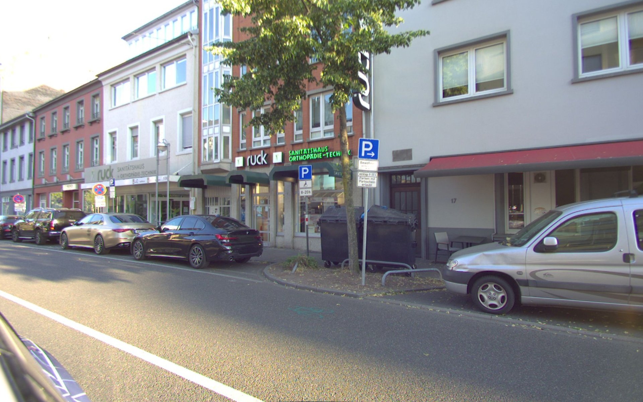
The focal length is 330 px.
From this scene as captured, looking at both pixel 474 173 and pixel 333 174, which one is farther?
pixel 333 174

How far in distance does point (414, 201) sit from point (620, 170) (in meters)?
4.95

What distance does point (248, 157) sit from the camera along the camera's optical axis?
14.1m

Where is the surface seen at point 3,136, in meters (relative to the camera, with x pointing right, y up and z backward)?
(-30.72, 6.01, -32.84)

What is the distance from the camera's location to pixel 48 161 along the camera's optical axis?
2636cm

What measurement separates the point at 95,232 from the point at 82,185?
10215 millimetres

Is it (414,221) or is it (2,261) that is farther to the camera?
(2,261)

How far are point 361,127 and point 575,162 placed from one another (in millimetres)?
6154

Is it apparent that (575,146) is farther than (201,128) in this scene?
No

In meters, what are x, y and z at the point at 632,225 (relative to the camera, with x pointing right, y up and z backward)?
(4.00, -0.31, -4.23)

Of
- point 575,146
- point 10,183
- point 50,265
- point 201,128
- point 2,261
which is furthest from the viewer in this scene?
point 10,183

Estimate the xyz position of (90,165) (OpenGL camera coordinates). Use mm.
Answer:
(-15213, 2208, -22451)

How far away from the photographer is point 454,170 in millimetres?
7826

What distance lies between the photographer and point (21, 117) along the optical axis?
3449cm

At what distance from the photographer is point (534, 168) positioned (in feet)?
23.1

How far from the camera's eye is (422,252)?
1016 cm

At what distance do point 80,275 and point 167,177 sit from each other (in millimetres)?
8268

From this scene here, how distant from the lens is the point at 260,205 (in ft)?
51.4

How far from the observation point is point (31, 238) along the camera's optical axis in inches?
664

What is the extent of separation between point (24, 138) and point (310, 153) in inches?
1269

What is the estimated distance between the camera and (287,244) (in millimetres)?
12876

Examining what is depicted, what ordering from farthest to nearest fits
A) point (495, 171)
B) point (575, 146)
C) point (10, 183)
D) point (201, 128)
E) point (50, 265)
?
point (10, 183) > point (201, 128) > point (50, 265) > point (575, 146) > point (495, 171)

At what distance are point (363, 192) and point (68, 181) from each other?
22.9 meters
